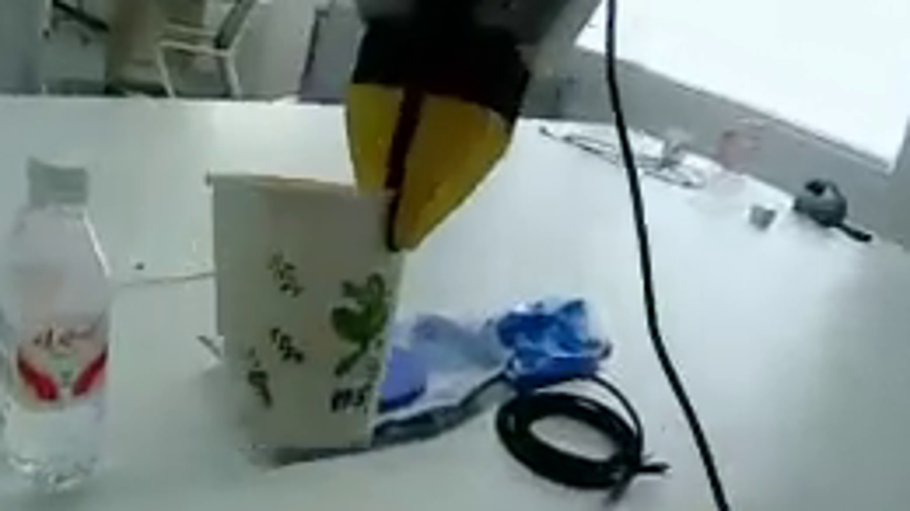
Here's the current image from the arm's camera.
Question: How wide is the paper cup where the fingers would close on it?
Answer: 5.3 centimetres.

